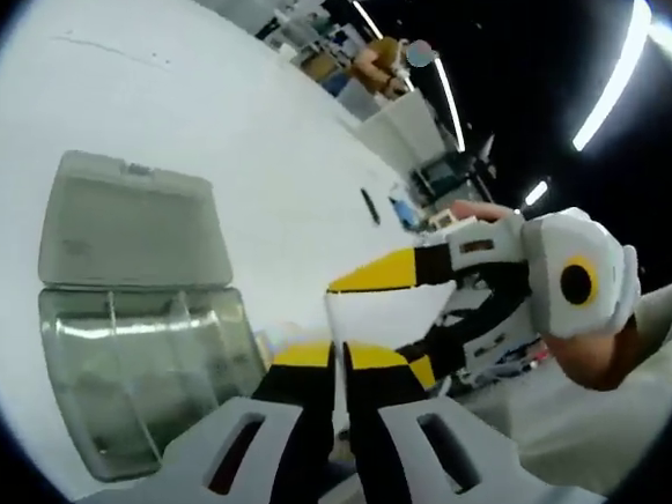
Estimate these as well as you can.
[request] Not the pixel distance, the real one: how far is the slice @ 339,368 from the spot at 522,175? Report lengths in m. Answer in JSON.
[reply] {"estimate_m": null}
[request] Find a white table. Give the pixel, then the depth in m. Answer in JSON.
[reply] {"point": [186, 94], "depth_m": 0.274}
